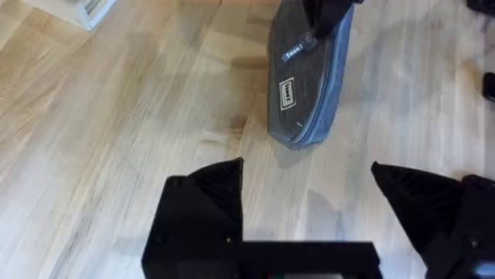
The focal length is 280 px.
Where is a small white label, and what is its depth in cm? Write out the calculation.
Position in the image: (286, 85)
Endpoints: (286, 80), (288, 108)
Apparent span = √((288 − 286)² + (108 − 80)²) = 28 px
Real span ≈ 3.4 cm
Depth = focal length × real span ÷ apparent span = 280 × 3.4 ÷ 28 = 34.0 cm
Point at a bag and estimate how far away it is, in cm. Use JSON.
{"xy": [306, 74], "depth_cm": 30.5}
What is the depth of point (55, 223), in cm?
30.5
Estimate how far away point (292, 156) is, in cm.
34.7
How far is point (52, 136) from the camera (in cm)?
33.4
